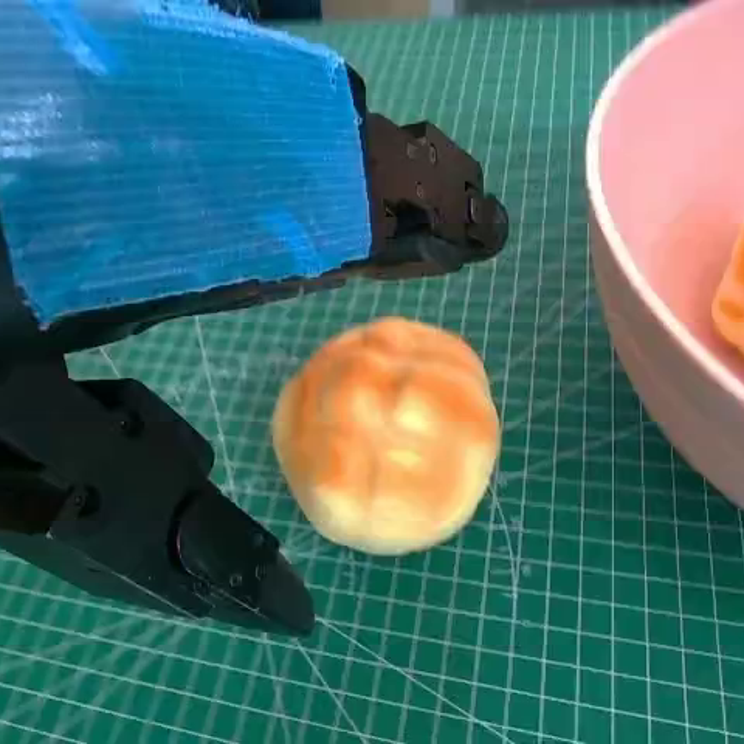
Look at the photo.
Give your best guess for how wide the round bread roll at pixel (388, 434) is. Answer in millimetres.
70 millimetres, roughly.
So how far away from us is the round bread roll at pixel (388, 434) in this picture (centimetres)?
The depth is 17.5 centimetres.
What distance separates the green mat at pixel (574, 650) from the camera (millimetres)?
Estimated at 180 millimetres.
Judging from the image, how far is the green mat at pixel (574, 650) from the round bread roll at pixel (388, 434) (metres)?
Somewhere around 0.086 metres.
